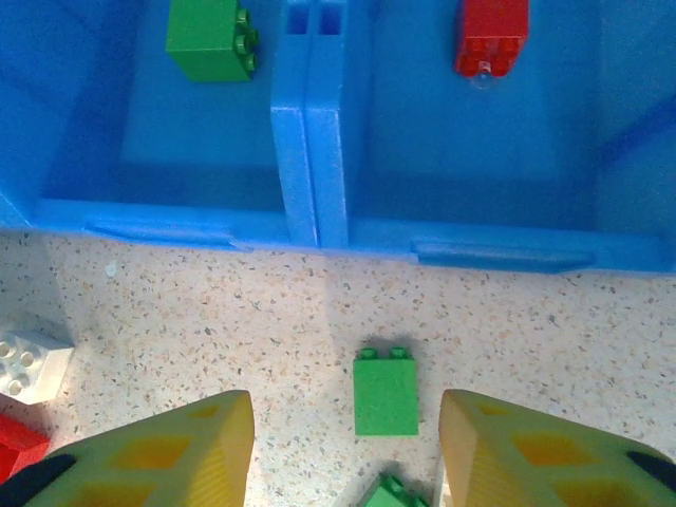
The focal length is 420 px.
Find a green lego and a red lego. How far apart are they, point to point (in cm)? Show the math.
Green lego: at (387, 392), depth ~ 20.7 cm
Red lego: at (491, 37), depth ~ 20.1 cm
Gap in the image plane ~ 18.3 cm
Depth gap = 20.7 - 20.1 = 0.6 cm
Distance = sqrt(gap in the image plane**2 + depth gap**2) = sqrt(18.3**2 + 0.6**2) = 18.3 cm
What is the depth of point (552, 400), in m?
0.212
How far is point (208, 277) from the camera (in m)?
0.241
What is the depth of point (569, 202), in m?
0.220
